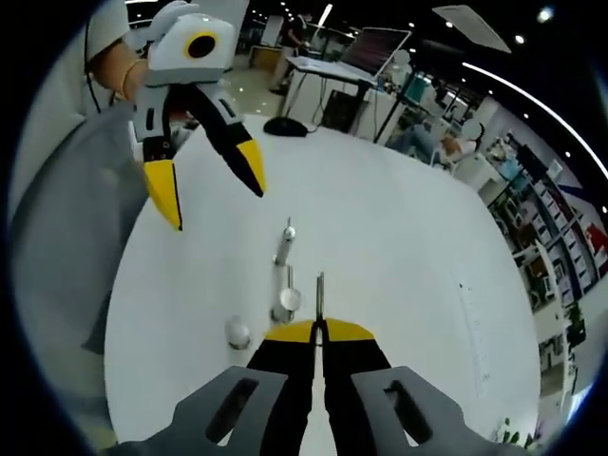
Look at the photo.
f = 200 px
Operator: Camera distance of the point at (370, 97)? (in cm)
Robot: 159.6
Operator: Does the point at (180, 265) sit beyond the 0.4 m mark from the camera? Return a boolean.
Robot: False
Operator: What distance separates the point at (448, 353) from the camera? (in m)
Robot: 0.228
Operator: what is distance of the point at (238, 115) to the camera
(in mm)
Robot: 153
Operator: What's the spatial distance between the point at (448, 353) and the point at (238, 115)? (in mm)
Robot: 429
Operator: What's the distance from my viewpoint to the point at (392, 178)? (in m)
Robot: 0.478
